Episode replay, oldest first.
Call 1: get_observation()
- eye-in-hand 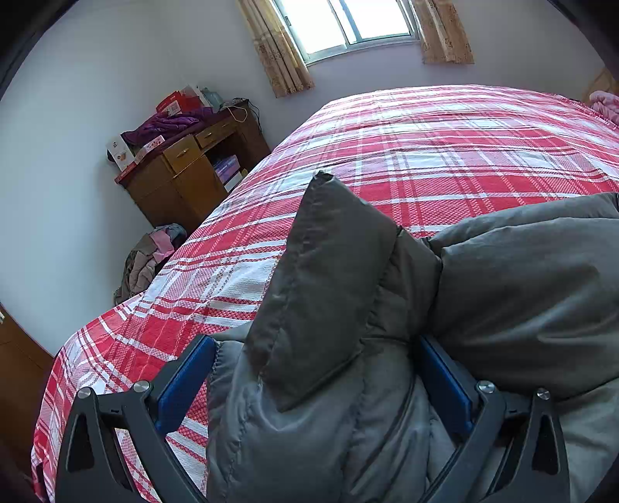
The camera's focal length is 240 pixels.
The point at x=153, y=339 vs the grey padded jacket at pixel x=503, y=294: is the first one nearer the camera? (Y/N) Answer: N
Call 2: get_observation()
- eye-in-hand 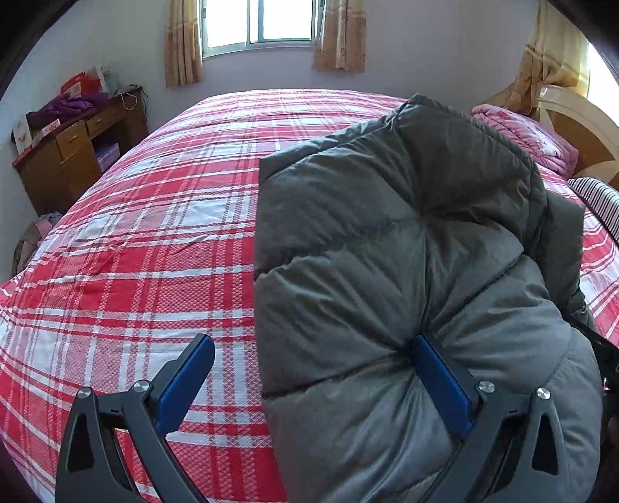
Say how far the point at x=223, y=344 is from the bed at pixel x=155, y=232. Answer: 147 millimetres
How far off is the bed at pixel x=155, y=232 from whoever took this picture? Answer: 203 millimetres
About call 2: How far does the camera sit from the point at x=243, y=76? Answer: 1395 millimetres
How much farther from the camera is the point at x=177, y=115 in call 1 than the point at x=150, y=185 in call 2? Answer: 905 millimetres
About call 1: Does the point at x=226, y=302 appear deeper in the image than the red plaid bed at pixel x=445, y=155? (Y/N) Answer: N
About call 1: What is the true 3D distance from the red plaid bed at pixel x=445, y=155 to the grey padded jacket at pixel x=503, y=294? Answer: 223 millimetres
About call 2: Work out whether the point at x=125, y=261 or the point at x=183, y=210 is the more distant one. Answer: The point at x=183, y=210
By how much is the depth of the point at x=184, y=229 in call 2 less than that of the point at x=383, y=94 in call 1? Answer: 482 millimetres
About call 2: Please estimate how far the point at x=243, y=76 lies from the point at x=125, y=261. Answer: 1983 millimetres
